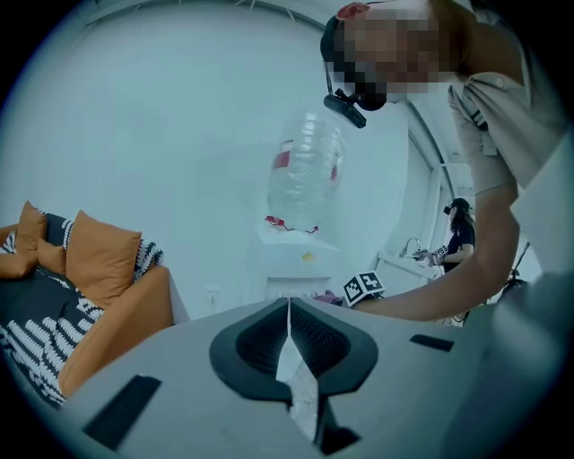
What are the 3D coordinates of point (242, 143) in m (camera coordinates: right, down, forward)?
(-0.230, -0.443, 0.603)

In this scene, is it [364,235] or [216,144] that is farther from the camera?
[364,235]

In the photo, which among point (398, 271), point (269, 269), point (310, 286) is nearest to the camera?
point (269, 269)

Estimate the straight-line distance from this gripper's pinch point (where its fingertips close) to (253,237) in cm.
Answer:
38.5

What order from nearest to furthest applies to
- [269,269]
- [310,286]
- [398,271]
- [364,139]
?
[269,269] → [310,286] → [364,139] → [398,271]

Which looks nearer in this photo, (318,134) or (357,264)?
(318,134)

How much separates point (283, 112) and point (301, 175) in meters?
0.55

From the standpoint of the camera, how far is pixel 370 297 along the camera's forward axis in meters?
0.29

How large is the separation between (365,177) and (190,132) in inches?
46.88

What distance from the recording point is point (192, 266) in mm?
622

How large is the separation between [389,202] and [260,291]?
1.39 m

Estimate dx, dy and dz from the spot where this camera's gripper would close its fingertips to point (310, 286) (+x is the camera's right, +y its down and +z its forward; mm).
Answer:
(73, 143, 337)

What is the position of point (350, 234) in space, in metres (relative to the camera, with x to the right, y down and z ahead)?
(0.477, 0.032, 0.975)

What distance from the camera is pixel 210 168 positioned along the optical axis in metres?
0.57

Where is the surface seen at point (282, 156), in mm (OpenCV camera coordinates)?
(-16, -260, 439)

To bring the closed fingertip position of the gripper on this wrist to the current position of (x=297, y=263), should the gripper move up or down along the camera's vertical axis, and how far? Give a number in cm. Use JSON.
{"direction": "down", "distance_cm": 4.6}

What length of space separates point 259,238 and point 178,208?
495 millimetres

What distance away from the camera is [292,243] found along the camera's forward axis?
385 mm

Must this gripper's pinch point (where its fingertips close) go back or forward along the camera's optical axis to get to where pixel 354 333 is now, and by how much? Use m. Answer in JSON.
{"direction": "back", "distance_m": 0.055}

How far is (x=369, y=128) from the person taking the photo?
89.3cm

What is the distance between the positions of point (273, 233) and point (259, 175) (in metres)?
0.38

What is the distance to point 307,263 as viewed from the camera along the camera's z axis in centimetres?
40.9

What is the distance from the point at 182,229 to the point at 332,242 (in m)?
0.91

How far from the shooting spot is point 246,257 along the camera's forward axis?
0.72m

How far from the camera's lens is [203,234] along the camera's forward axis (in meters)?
0.62

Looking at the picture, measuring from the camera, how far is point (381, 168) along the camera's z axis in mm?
1009

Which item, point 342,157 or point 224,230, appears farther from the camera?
point 224,230
